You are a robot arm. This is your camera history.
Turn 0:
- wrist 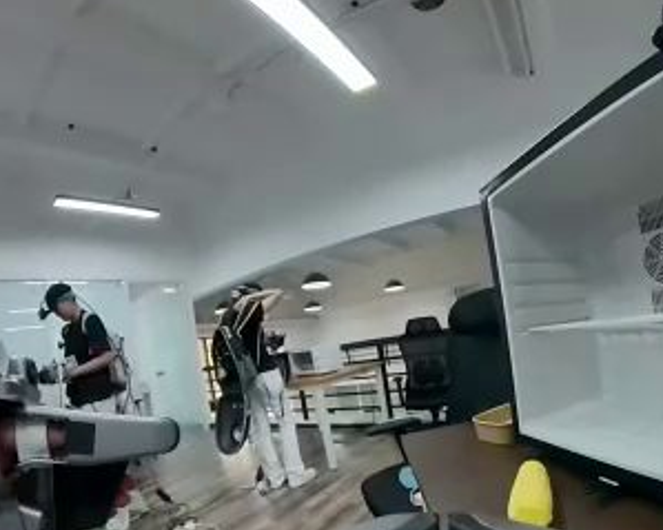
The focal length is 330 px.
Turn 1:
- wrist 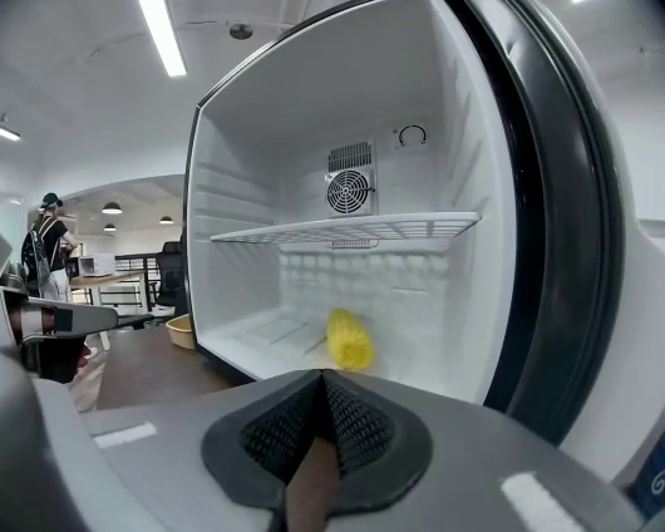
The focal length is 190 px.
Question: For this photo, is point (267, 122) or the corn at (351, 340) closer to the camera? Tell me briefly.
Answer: The corn at (351, 340).

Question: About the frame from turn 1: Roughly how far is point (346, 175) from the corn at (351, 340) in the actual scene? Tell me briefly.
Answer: Looks like 1 ft.

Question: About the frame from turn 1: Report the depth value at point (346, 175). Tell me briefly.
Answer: Roughly 1 ft from the viewpoint.

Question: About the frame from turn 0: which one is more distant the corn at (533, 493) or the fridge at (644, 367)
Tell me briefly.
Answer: The fridge, it's more distant.

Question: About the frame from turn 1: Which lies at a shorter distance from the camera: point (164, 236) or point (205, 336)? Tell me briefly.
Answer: The nearer one is point (205, 336).

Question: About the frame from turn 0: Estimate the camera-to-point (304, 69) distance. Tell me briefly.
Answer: About 11 ft.

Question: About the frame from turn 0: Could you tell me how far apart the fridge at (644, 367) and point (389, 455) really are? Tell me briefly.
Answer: Looks like 9 ft.

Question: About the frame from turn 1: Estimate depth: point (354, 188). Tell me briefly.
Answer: Roughly 1 ft.

